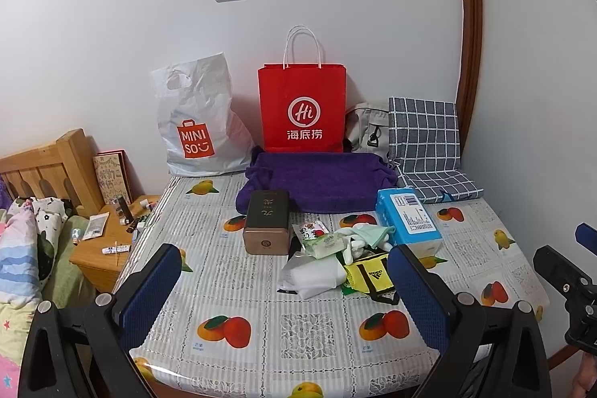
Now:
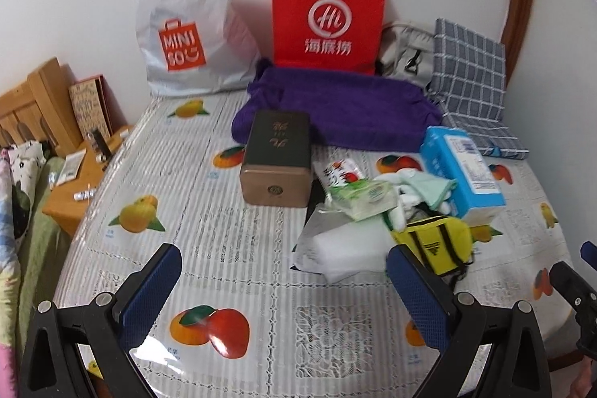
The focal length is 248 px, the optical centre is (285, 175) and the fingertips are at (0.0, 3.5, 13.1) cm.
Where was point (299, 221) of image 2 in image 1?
[283, 263]
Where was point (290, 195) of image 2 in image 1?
[276, 246]
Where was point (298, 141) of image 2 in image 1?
[280, 210]
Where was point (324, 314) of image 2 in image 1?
[300, 319]
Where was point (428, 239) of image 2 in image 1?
[373, 269]
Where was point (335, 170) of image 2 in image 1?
[308, 229]
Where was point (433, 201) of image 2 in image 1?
[372, 243]
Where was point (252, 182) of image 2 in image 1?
[251, 239]
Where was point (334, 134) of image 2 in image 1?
[307, 203]
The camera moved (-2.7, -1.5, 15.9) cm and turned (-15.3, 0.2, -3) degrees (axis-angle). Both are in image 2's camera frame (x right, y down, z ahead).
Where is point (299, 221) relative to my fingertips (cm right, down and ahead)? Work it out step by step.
Match in image 1: (283, 263)
Lens distortion: too large to triangulate
Estimated depth ≈ 29.5 cm
Right of the camera = (x - centre x) · depth / focal length = (299 - 285) · 29.5 / 248 = 1.7 cm
Down from the camera = (y - centre y) · depth / focal length = (221 - 175) · 29.5 / 248 = 5.5 cm
Offset = (right, down, depth) - fingertips = (1.7, 5.5, 29.5) - (0.0, 3.5, 13.1) = (1.7, 2.0, 16.4) cm
Would the fingertips close on that exact spot? no
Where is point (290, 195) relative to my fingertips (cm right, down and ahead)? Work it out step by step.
Match in image 1: (276, 246)
Lens distortion: too large to triangulate
Estimated depth ≈ 28.9 cm
Right of the camera = (x - centre x) · depth / focal length = (290 - 285) · 28.9 / 248 = 0.6 cm
Down from the camera = (y - centre y) · depth / focal length = (195 - 175) · 28.9 / 248 = 2.3 cm
Offset = (right, down, depth) - fingertips = (0.6, 2.3, 28.9) - (0.0, 3.5, 13.1) = (0.6, -1.2, 15.8) cm
Would the fingertips close on that exact spot? no
